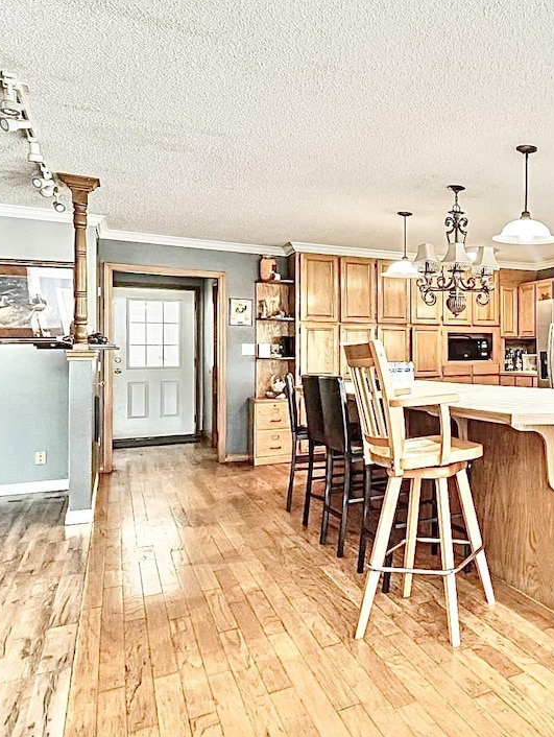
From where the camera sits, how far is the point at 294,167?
10.4 ft

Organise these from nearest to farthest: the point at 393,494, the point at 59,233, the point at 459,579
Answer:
the point at 393,494 < the point at 459,579 < the point at 59,233

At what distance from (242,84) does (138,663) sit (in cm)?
242

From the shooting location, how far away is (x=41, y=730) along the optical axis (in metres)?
1.61

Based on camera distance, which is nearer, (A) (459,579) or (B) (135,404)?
(A) (459,579)

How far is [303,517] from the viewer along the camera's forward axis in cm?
362

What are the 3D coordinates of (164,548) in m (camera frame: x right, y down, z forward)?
(-0.69, 1.09, 3.06)

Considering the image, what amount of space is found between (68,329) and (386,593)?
3242mm

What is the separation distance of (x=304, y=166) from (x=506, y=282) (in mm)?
4474

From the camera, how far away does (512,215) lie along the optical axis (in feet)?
14.2

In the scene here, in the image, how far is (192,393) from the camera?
6.91 m

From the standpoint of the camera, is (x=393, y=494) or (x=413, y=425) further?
(x=413, y=425)

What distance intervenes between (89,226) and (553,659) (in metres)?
4.31

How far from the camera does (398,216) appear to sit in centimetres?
436

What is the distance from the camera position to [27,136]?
264 cm

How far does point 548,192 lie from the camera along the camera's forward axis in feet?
12.1

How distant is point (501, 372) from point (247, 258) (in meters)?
3.66

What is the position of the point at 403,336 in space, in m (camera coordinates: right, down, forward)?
(1.53, -0.39, 6.10)

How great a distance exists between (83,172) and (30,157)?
498 millimetres

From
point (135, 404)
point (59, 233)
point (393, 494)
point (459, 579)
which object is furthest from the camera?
point (135, 404)

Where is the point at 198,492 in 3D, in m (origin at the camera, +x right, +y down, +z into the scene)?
(-0.68, 1.06, 4.32)

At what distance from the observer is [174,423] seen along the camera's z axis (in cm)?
684

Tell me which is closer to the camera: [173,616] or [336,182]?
[173,616]
